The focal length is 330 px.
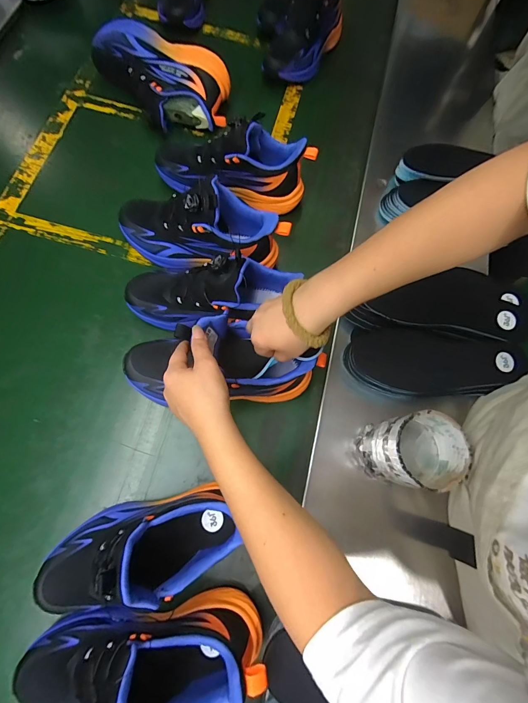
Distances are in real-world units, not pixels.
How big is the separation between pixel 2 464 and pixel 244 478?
0.387 m

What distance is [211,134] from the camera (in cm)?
63.5

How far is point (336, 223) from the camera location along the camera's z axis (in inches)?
24.27

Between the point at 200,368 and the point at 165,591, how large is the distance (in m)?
0.220

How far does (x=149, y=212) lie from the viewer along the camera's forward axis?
0.507 m

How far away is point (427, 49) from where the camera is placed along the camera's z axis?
919mm

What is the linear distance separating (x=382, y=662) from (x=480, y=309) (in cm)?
43.8

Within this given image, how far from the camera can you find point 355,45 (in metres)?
0.829

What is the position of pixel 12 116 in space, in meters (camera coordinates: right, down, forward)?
(-0.499, -0.466, 0.649)

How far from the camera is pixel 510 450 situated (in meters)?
0.239

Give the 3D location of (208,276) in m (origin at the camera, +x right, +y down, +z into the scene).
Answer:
(-0.071, -0.096, 0.424)

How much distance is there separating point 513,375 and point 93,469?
585 mm

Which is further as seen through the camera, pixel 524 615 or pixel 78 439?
pixel 78 439

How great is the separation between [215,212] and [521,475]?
421 millimetres

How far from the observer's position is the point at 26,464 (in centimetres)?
44.6

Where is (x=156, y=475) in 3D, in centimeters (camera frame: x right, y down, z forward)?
(-14.9, 17.0, 45.1)

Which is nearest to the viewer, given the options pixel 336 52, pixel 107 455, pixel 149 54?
pixel 107 455

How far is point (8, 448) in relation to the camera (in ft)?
1.482

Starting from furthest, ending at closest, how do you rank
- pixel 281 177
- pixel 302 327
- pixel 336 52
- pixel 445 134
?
pixel 445 134, pixel 336 52, pixel 281 177, pixel 302 327

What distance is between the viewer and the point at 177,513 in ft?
1.145

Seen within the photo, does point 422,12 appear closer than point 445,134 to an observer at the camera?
Yes

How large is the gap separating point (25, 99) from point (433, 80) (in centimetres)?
108.0
